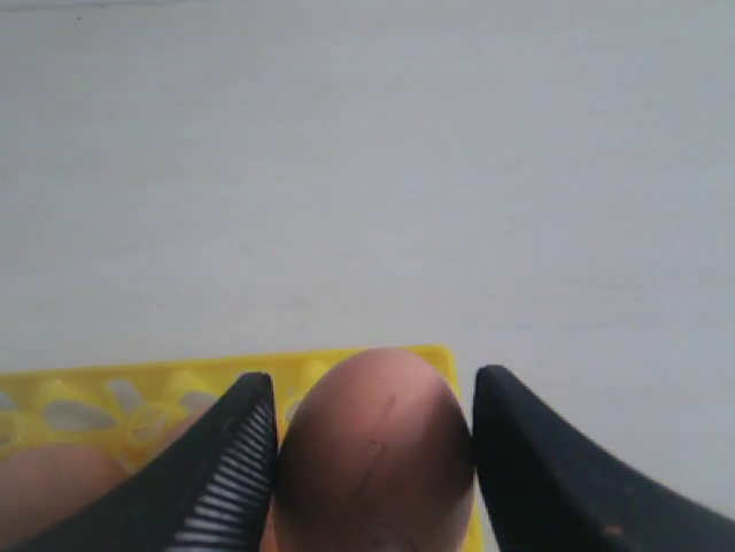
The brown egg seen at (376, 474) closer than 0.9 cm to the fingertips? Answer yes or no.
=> No.
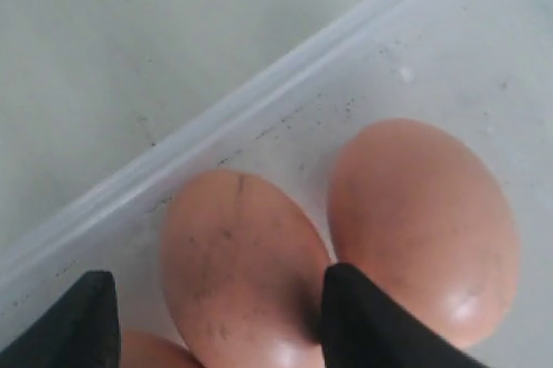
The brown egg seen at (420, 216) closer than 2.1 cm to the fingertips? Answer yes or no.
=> No.
